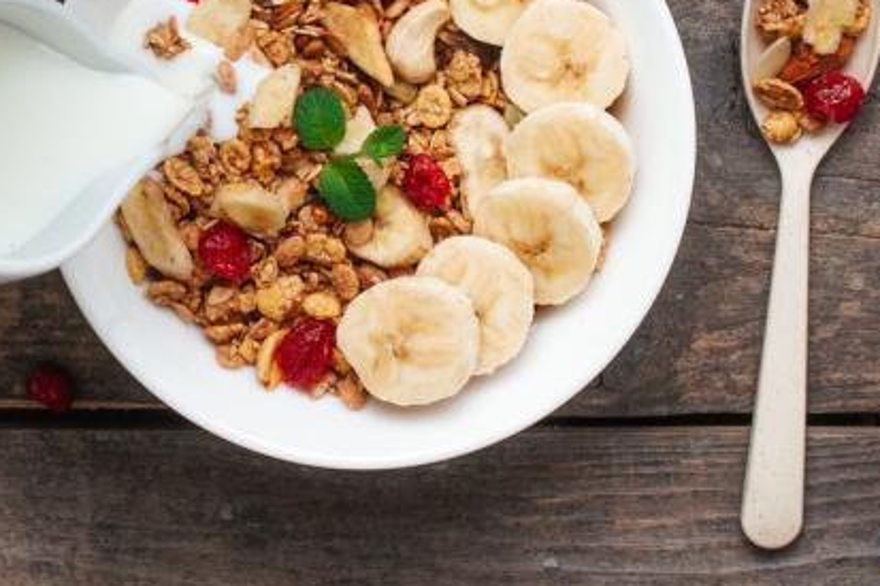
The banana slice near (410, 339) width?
1.4 inches
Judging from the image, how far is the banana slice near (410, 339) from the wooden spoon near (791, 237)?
4.3 inches
